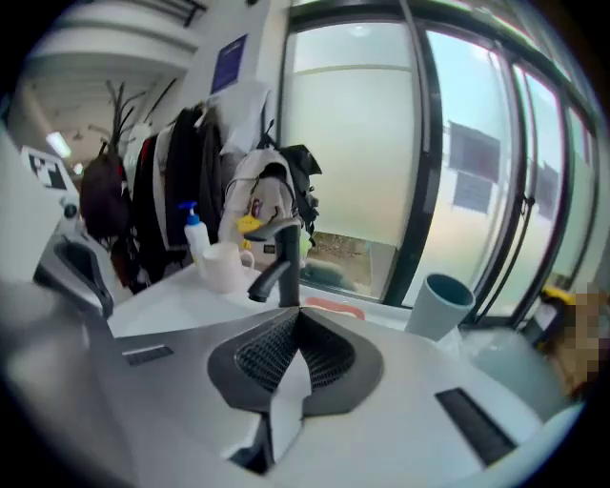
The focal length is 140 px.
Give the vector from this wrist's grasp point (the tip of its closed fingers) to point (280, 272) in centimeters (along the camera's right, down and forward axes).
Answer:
(-2.5, -0.8, 9.2)

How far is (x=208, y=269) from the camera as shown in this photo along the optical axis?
0.286 m

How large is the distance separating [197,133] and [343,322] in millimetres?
873

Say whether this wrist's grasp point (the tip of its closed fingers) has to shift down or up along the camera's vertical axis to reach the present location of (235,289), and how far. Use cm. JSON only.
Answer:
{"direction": "down", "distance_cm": 6.2}

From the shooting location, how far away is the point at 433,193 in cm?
65.1

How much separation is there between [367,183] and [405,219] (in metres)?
0.340

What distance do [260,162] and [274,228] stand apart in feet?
1.587

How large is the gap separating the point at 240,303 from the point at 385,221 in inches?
37.24

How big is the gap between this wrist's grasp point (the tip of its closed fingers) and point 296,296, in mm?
161

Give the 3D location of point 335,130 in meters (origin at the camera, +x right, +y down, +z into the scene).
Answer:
(0.215, -0.722, 0.796)

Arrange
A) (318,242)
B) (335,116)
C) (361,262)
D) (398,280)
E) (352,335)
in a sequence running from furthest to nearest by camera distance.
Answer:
(318,242) > (361,262) > (398,280) > (335,116) > (352,335)

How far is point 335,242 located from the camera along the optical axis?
1.212m

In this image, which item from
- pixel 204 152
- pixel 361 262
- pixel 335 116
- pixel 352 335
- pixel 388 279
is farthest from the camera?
pixel 361 262

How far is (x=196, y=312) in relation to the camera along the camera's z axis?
11.09 inches

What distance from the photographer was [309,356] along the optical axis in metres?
0.092

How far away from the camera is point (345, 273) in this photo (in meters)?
1.263

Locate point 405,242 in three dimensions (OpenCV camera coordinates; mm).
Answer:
(656, 15, 808)

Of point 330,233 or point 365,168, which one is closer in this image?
point 365,168

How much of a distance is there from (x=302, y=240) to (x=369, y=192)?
63.7 centimetres

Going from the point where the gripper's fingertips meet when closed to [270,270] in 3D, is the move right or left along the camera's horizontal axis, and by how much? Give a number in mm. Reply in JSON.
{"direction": "left", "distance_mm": 38}

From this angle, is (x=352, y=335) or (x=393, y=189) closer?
(x=352, y=335)

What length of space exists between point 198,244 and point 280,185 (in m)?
0.301

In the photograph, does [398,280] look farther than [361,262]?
No

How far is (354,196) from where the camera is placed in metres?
0.904

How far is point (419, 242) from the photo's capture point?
2.545ft

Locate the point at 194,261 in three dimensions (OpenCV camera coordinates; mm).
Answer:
(-276, 55, 315)

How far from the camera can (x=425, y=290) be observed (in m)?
0.155
